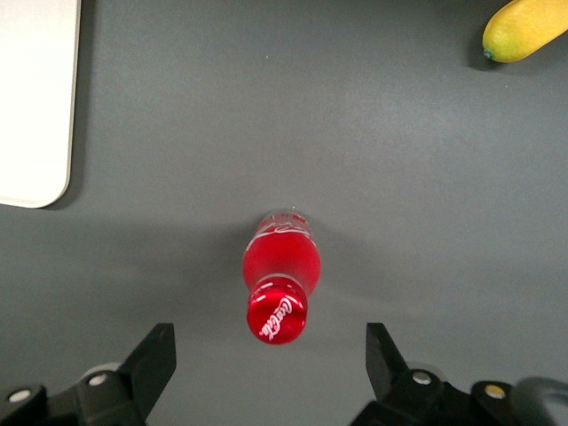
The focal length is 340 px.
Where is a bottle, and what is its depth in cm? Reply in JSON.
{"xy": [280, 259], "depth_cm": 19.3}
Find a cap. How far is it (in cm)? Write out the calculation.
Pixel: (277, 314)
Endpoints: (274, 343), (280, 276)
Size in the image = √((280 − 274)² + (343 − 276)²) = 67 px
Physical size ≈ 3.0 cm
Depth = focal length × physical size ÷ size in the image = 340 × 3.0 ÷ 67 = 15.2 cm
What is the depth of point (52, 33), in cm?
30.2
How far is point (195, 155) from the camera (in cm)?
32.1
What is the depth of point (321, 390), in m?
0.359
